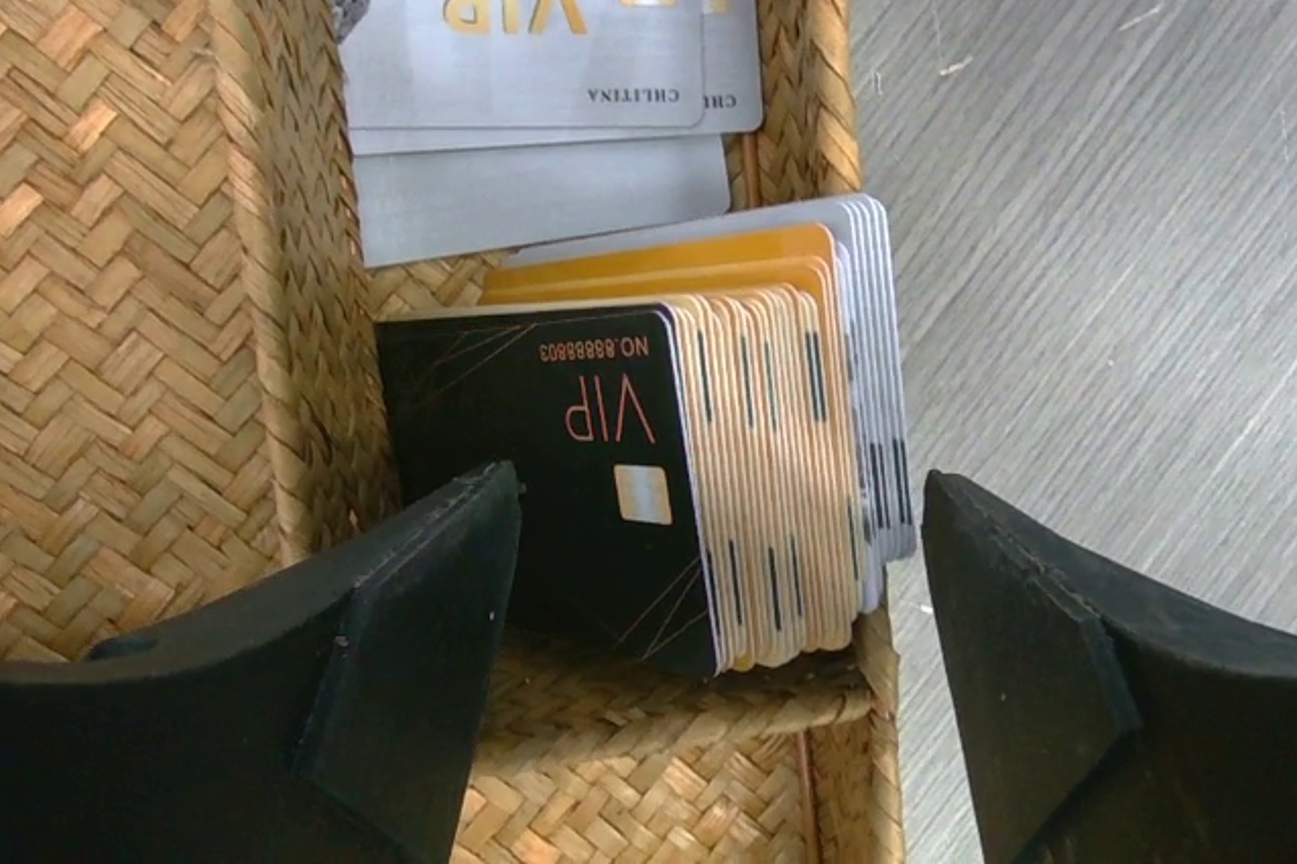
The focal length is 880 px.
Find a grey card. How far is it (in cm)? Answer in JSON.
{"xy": [527, 29], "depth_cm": 17.2}
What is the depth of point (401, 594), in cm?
9.7
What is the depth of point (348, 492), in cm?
14.5
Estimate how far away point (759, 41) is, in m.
0.182
